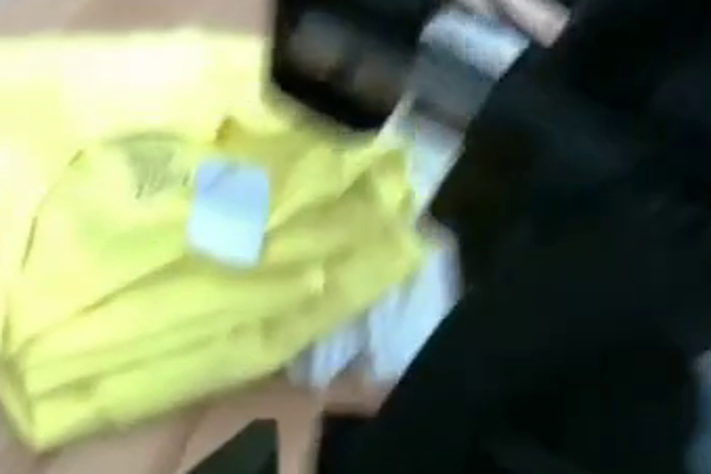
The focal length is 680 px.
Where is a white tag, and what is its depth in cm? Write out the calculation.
Location: (229, 210)
Edge pixels: (220, 261), (237, 162)
Size in pixels = √((237 - 220)² + (261 - 162)²) = 100 px
Real size ≈ 4.5 cm
Depth = focal length · real size / size in pixels = 680 · 4.5 / 100 = 30.6 cm
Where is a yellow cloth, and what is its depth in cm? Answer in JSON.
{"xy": [49, 133], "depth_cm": 32.0}
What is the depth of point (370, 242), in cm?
32.2
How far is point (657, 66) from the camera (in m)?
0.132
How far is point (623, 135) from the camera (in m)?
0.132
